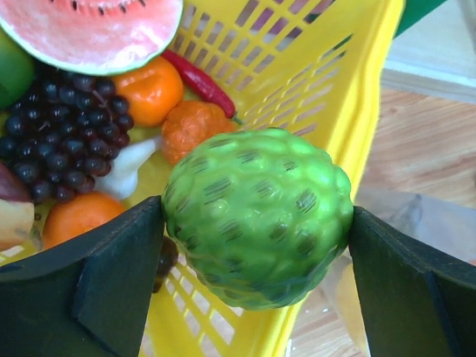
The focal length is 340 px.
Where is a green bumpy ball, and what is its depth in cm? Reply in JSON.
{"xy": [262, 208], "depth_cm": 11.4}
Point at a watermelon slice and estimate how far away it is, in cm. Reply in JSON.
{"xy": [78, 15], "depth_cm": 26.8}
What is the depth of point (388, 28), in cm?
22.6
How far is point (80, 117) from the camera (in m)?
0.327
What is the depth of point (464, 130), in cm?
58.2
